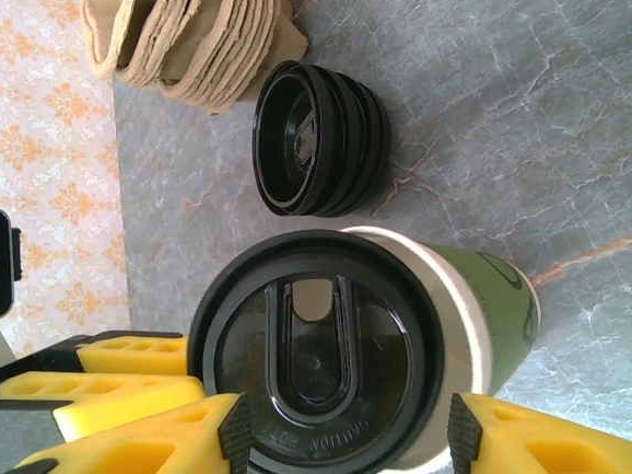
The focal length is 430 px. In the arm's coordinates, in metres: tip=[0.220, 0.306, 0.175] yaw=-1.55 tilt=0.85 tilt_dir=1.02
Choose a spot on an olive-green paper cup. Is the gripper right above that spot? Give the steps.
Olive-green paper cup: at (502, 309)
Going straight down, the gripper lands at: (468, 360)
Error right in the image ≈ -0.006 m, ignoring height (the point only appears right of the landing spot because of the viewpoint)
Error up in the image ≈ 0.010 m
Image right, in the arm's axes = (cos(yaw), sin(yaw)) = (cos(-1.55), sin(-1.55)) = (0.021, -1.000)
Image up, in the arm's axes = (-sin(yaw), cos(yaw)) = (1.000, 0.021)
Move = error right × image right + error up × image up = -0.006 × (0.021, -1.000) + 0.010 × (1.000, 0.021) = (0.010, 0.006) m
Goal = tip + move = (0.220, 0.306) + (0.010, 0.006) = (0.230, 0.312) m
Distance to move = √(0.010² + 0.006²) = 0.012 m
Lined up (within 0.02 m)? 0.012 < 0.02, so yes
